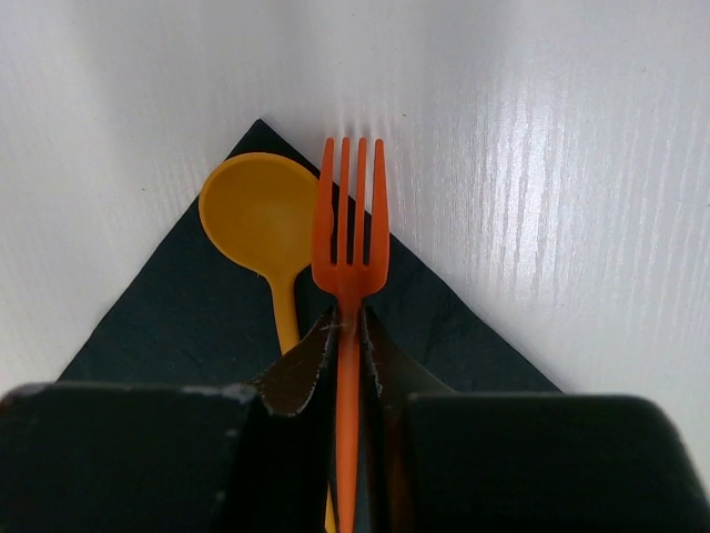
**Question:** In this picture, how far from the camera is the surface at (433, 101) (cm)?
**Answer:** The surface at (433, 101) sits about 13.1 cm away.

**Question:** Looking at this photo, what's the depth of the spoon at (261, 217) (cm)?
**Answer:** 13.8 cm, roughly.

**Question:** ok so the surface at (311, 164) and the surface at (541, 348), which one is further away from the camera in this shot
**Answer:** The surface at (541, 348) is the more distant one.

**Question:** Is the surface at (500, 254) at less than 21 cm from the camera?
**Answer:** Yes.

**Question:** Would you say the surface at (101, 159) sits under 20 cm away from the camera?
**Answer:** Yes.

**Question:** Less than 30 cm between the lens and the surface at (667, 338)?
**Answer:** Yes.

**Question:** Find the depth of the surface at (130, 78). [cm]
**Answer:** Around 13.2 cm.

